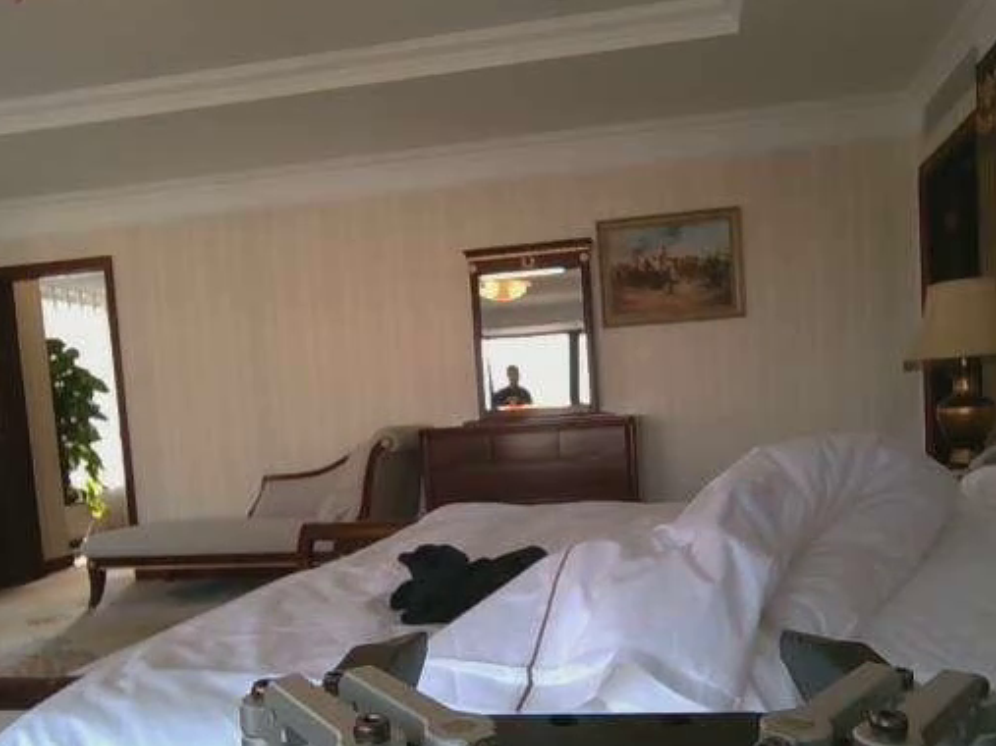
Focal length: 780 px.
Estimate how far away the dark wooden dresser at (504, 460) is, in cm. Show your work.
True size ≈ 112.7 cm
Opposite edges: (423, 464), (635, 456)
Size in pixels = √((635 - 423)² + (464 - 456)²) = 212 px
Distance from the camera = focal length × true size / size in pixels = 780 × 112.7 / 212 = 414.7 cm
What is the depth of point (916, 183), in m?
4.077
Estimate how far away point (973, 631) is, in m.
1.083
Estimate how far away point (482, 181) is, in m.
4.430
